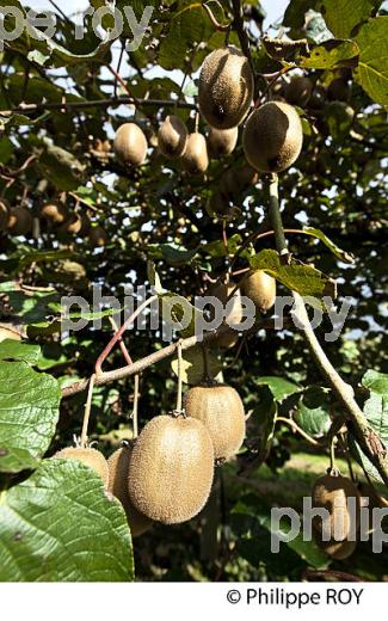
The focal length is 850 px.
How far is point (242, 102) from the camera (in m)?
0.634
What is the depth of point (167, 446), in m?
0.566
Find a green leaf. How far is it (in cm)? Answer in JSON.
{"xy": [294, 275], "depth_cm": 59.7}
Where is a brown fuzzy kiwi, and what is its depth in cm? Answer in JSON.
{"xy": [171, 469], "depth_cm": 56.2}
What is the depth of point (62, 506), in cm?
48.8
